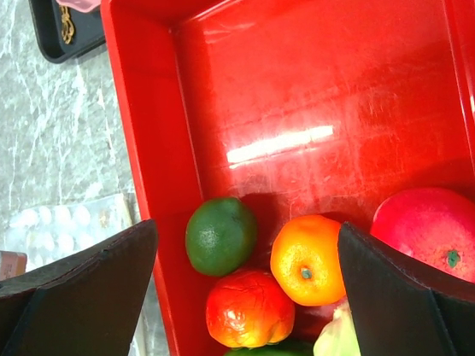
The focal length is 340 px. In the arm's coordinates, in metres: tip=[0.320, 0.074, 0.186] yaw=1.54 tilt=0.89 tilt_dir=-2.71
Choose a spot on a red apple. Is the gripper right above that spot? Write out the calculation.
Red apple: at (431, 224)
Where the gripper would land: (345, 191)
Offset right in the picture ≈ 0.070 m
Offset up in the picture ≈ -0.010 m
Picture right, in the arm's axes = (cos(yaw), sin(yaw)) = (cos(1.54), sin(1.54)) = (0.031, 1.000)
Picture up, in the arm's axes = (-sin(yaw), cos(yaw)) = (-1.000, 0.031)
Move = offset right * picture right + offset up * picture up = 0.070 * (0.031, 1.000) + (-0.010) * (-1.000, 0.031) = (0.012, 0.070) m
New position = tip + move = (0.320, 0.074) + (0.012, 0.070) = (0.332, 0.144) m
Length of the move = sqrt(0.012^2 + 0.070^2) = 0.071 m
Lined up (within 0.02 m)? 0.071 >= 0.02, so no
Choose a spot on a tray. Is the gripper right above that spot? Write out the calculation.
Tray: at (293, 99)
Where the gripper would land: (345, 191)
Offset right in the picture ≈ -0.051 m
Offset up in the picture ≈ 0.083 m
Picture right, in the arm's axes = (cos(yaw), sin(yaw)) = (cos(1.54), sin(1.54)) = (0.031, 1.000)
Picture up, in the arm's axes = (-sin(yaw), cos(yaw)) = (-1.000, 0.031)
Move = offset right * picture right + offset up * picture up = -0.051 * (0.031, 1.000) + 0.083 * (-1.000, 0.031) = (-0.085, -0.048) m
New position = tip + move = (0.320, 0.074) + (-0.085, -0.048) = (0.235, 0.026) m
Length of the move = sqrt((-0.085)^2 + (-0.048)^2) = 0.098 m
Lined up (within 0.02 m)? 0.098 >= 0.02, so no
